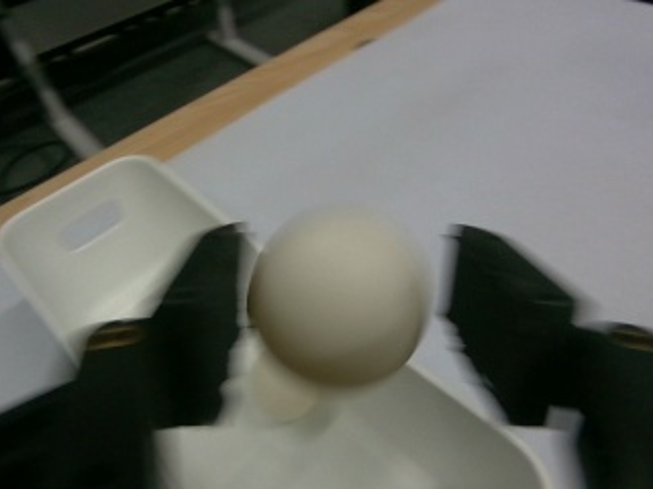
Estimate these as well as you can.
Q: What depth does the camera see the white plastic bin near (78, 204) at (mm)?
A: 261 millimetres.
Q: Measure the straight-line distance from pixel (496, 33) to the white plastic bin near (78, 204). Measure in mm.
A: 506 millimetres.
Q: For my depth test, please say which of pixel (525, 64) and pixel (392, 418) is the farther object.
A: Pixel (525, 64).
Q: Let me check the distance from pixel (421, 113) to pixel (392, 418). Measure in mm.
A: 315 millimetres.
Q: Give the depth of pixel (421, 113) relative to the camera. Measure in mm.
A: 444 millimetres.
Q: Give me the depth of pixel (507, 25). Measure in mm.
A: 550 millimetres.
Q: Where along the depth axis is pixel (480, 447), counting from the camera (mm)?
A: 172 millimetres.
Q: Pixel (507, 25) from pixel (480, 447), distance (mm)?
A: 537 millimetres.
